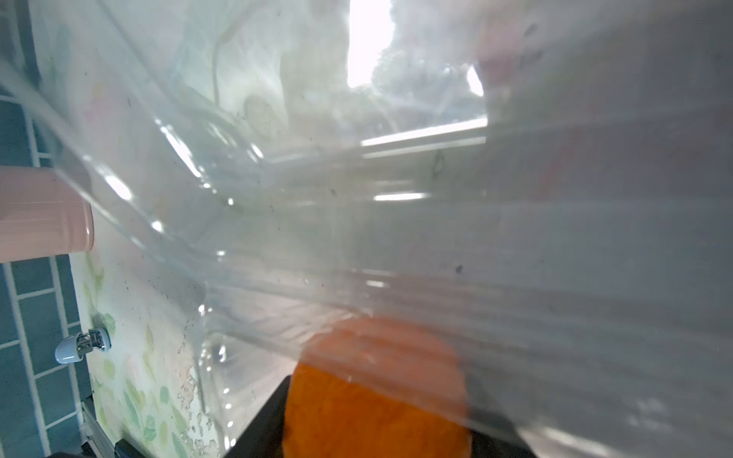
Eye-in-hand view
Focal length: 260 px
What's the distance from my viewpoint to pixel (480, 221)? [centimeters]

about 8.8 cm

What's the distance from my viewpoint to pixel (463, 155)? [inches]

about 3.5 in

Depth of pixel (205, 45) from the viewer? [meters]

about 0.148 m

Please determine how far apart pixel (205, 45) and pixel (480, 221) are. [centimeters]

about 17.5 cm

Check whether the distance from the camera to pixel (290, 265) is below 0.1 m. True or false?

false

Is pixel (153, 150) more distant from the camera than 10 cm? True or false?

true

